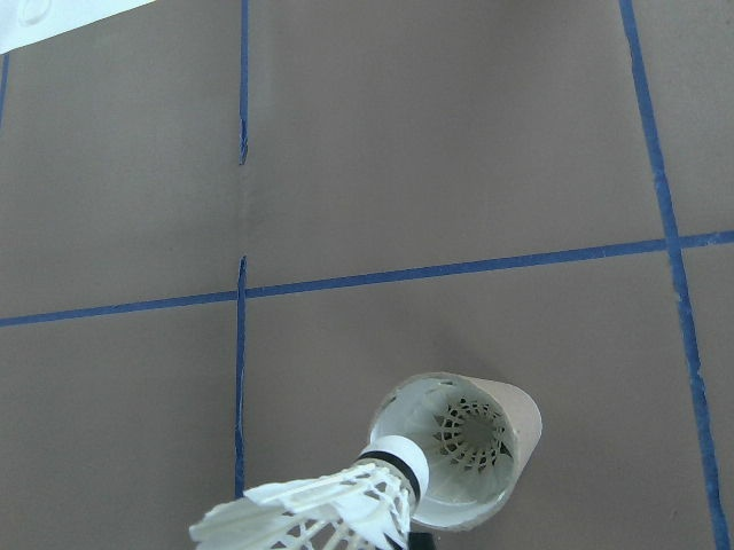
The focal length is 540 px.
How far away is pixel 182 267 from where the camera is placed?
59.1 cm

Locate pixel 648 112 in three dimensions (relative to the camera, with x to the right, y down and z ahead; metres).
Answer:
(0.238, -0.145, 0.455)

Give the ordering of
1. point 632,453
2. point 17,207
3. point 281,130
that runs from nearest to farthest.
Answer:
point 632,453
point 281,130
point 17,207

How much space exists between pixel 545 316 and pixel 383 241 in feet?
0.534

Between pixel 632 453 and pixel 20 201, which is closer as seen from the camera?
pixel 632 453

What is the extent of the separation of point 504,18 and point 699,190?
9.50 inches

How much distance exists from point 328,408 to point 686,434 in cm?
29.1

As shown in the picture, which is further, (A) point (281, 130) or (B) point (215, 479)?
(A) point (281, 130)

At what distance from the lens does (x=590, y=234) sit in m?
0.452

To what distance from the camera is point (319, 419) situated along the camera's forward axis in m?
0.502

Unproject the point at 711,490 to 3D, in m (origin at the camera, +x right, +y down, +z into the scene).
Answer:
(0.248, 0.149, 0.387)

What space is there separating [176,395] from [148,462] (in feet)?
0.241

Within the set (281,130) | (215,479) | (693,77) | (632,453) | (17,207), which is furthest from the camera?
(17,207)

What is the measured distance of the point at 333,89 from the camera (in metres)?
0.569

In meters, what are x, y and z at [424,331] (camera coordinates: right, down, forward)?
(0.052, 0.042, 0.484)

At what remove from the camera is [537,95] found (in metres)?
0.491

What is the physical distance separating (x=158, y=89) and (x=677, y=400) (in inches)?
25.03

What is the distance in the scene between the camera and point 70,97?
70.8 cm

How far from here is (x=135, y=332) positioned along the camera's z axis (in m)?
0.596

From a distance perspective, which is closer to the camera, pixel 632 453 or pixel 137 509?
pixel 632 453

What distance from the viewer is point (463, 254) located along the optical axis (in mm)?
486

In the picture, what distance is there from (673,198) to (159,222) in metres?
0.515

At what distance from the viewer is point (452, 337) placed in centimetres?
47.4
